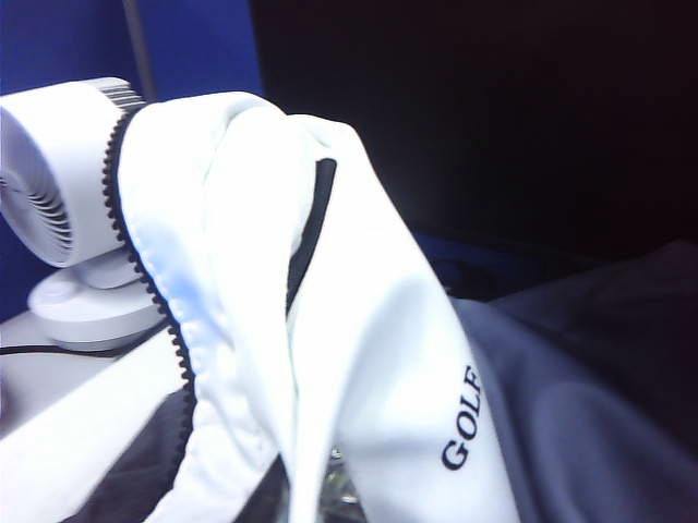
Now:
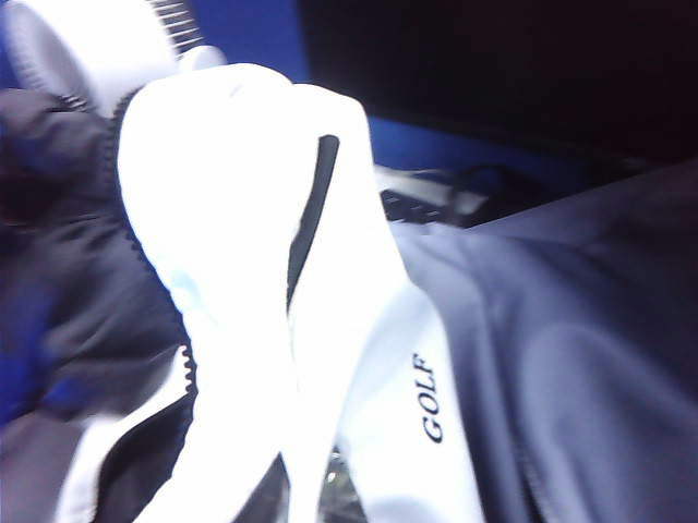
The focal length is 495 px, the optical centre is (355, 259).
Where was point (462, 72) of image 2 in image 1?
[425, 177]
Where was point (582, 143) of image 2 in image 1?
[538, 239]
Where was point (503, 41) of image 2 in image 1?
[460, 151]
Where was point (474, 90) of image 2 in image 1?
[436, 193]
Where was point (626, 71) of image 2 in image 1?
[572, 177]
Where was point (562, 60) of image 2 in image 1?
[514, 168]
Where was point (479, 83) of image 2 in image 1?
[440, 186]
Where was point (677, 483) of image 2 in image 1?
out of view
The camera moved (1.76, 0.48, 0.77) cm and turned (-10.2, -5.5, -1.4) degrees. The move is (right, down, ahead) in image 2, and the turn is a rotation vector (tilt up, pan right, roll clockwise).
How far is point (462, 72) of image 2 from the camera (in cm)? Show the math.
Same point in image 1: (425, 177)
Lens distortion: small
Without the rotation = (425, 177) rotated by (10.2, 5.5, 1.4) degrees = (482, 83)
Shift in x = 482 - 462 = 20 px
Pixels from centre = 482 - 355 = 127 px
Depth = (focal length × move right - pixels from centre × move ahead) / shift = (495 × 1.76 - 127 × 0.77) / 20 = (871.2 - 97.79) / 20 = 773.41 / 20 = 38.7 cm
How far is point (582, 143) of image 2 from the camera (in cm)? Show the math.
Same point in image 1: (538, 239)
Lens distortion: small
Without the rotation = (538, 239) rotated by (10.2, 5.5, 1.4) degrees = (601, 152)
Shift in x = 601 - 582 = 19 px
Pixels from centre = 601 - 355 = 246 px
Depth = (focal length × move right - pixels from centre × move ahead) / shift = (495 × 1.76 - 246 × 0.77) / 19 = (871.2 - 189.42) / 19 = 681.78 / 19 = 35.9 cm
